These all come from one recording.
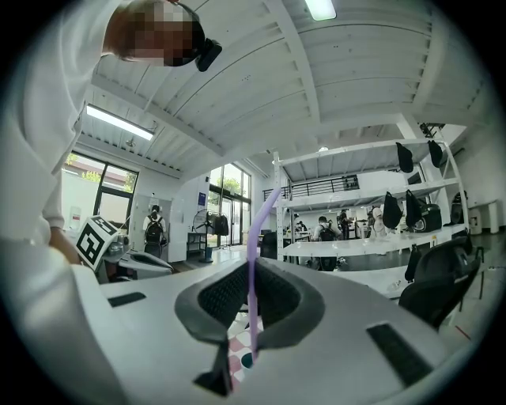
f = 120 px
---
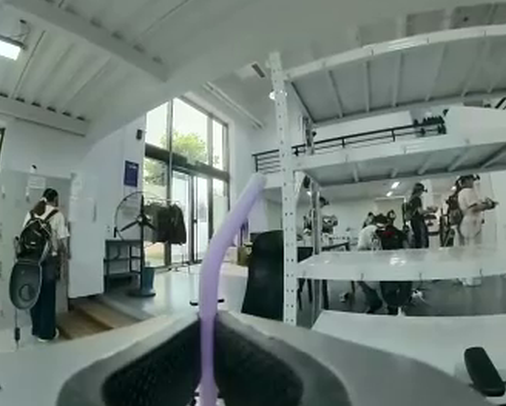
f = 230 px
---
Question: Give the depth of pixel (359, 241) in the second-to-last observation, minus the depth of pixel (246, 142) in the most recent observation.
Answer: -19.9 ft.

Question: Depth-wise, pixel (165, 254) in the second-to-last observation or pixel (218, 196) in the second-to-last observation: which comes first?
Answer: Pixel (165, 254) in the second-to-last observation.

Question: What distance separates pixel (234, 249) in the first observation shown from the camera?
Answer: 14.8 ft.

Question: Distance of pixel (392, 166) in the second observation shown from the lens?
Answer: 3.2 ft.

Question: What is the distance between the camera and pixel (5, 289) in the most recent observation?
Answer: 5.2 ft.

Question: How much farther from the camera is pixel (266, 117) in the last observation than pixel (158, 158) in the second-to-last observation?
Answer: 14.8 ft.

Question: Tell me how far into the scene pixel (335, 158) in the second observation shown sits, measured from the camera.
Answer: 2.8 ft.

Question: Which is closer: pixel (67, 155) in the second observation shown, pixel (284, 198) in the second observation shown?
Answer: Pixel (284, 198) in the second observation shown.

